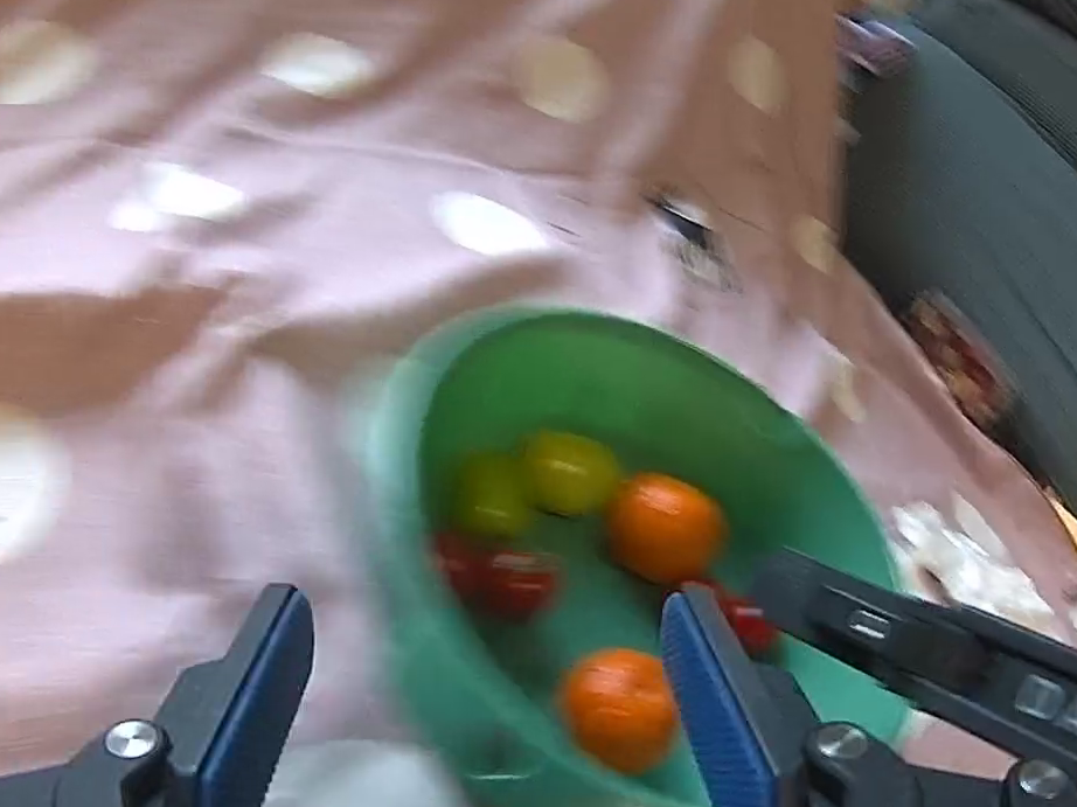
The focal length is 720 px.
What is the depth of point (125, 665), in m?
0.187
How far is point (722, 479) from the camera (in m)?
0.310
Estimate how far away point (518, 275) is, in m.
0.399
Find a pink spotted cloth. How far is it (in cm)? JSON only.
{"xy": [127, 126], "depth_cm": 35.6}
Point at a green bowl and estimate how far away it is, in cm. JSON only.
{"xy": [491, 380], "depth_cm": 26.6}
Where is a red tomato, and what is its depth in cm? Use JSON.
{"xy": [523, 581], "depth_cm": 24.4}
